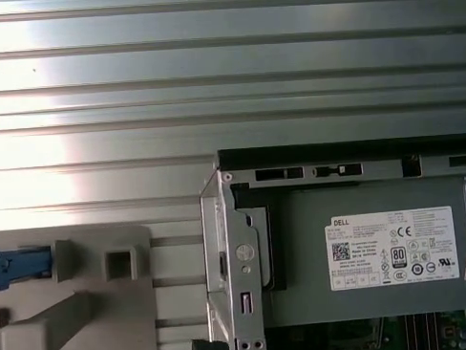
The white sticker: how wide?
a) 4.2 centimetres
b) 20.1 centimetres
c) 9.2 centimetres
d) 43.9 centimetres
a
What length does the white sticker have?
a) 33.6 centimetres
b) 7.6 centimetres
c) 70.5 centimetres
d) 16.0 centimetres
b
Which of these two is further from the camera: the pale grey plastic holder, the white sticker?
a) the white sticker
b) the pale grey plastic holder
b
